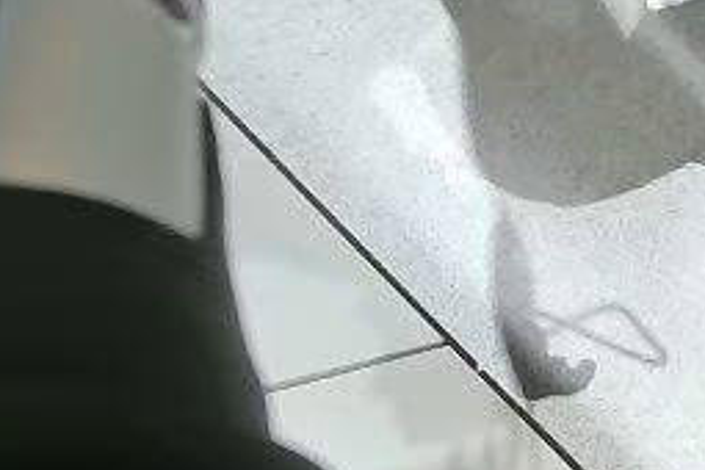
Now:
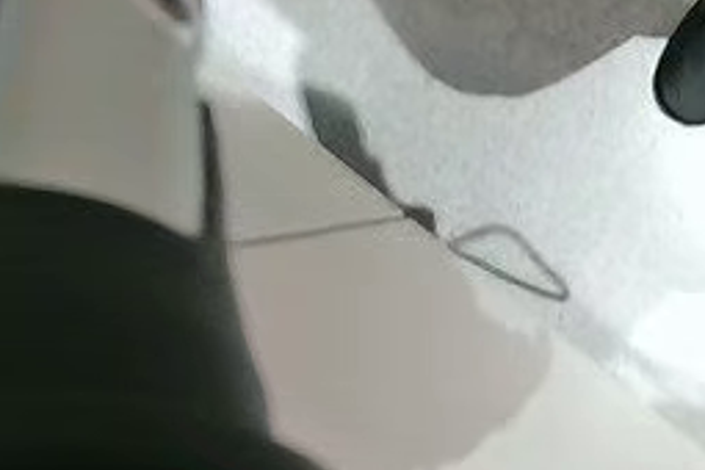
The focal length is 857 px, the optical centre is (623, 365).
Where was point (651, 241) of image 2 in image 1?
[698, 388]
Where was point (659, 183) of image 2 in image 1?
out of view
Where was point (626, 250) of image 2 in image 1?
[671, 393]
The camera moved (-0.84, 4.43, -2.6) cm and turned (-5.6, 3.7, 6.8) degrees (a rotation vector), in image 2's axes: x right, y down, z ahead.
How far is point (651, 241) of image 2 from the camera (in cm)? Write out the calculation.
Same point in image 1: (698, 388)
Lens distortion: small
With the camera's turn undone = (698, 388) rotated by (5.6, -3.7, -6.8) degrees = (640, 299)
Parallax in y = 299 - 241 = 58 px
Pixels from centre = 299 - 365 = -66 px
Depth = (focal length * move down - pixels from centre * move ahead) / parallax = (857 * 4.43 - (-66) * (-2.6)) / 58 = (3796.51 - 171.6) / 58 = 3624.91 / 58 = 62.5 cm
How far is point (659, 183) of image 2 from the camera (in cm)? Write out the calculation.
Same point in image 1: out of view, so can't triangulate
Depth ≈ 62.5 cm
